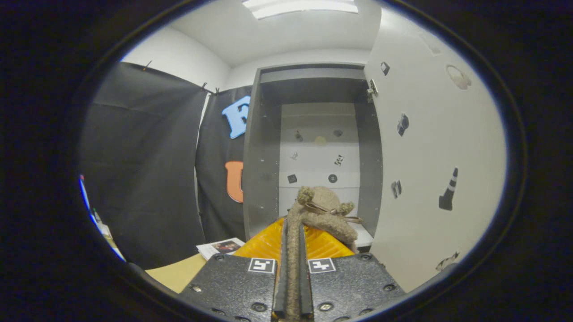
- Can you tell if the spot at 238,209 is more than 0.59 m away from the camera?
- yep
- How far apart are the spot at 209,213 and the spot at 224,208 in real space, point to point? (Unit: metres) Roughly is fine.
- 0.18 m
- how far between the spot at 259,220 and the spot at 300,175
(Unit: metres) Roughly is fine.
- 0.29 m
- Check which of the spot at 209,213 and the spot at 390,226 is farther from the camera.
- the spot at 209,213
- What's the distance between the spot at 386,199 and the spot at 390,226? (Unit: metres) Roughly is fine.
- 0.08 m
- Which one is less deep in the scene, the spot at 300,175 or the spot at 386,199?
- the spot at 386,199
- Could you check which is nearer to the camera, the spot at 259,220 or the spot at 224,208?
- the spot at 259,220
